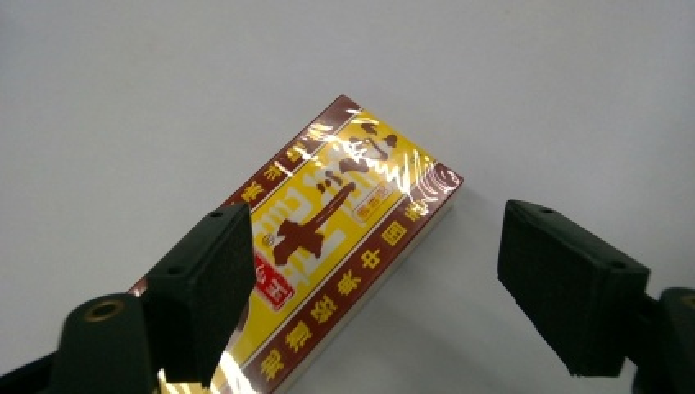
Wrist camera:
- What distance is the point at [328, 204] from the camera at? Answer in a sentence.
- Seen from the camera, the point at [328, 204] lies at a depth of 0.122 metres.
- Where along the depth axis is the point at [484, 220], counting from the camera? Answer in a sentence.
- The distance between the lens and the point at [484, 220] is 0.140 metres.
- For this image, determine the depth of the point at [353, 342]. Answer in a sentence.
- In this image, the depth of the point at [353, 342] is roughly 0.128 metres.
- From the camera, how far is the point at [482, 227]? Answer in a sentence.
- The point at [482, 227] is at a depth of 0.140 metres.
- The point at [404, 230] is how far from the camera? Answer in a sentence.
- Seen from the camera, the point at [404, 230] lies at a depth of 0.117 metres.
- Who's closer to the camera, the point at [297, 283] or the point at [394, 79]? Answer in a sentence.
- Out of the point at [297, 283] and the point at [394, 79], closest to the camera is the point at [297, 283].
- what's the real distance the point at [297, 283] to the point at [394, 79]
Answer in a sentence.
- The distance from the point at [297, 283] to the point at [394, 79] is 0.109 metres.
